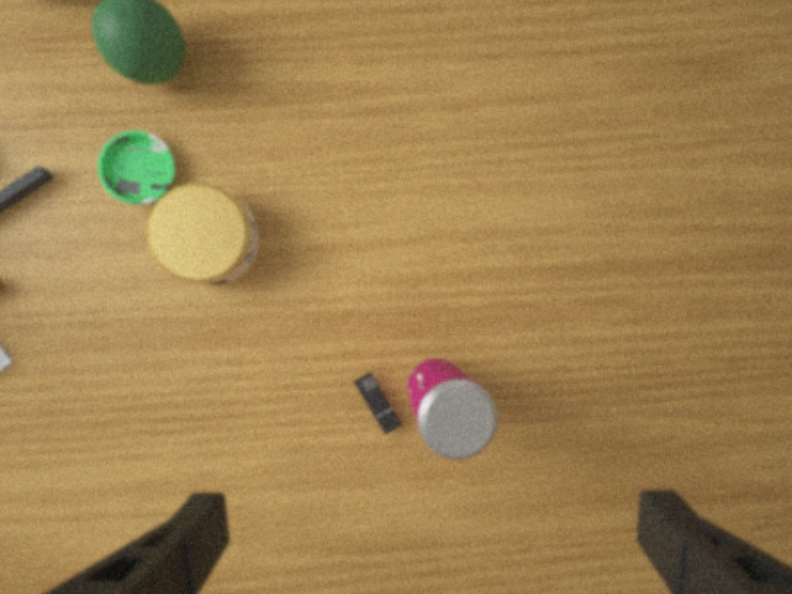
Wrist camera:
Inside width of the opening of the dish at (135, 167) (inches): 2.3
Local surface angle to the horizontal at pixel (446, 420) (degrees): 0
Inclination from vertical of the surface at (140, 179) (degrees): 90
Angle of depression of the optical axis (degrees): 88
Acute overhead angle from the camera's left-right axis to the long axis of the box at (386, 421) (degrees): 60
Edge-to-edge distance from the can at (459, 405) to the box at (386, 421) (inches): 0.7
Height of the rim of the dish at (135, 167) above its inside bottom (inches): 0.3
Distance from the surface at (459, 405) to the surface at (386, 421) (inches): 5.5
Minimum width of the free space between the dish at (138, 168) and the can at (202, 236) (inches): 0.4
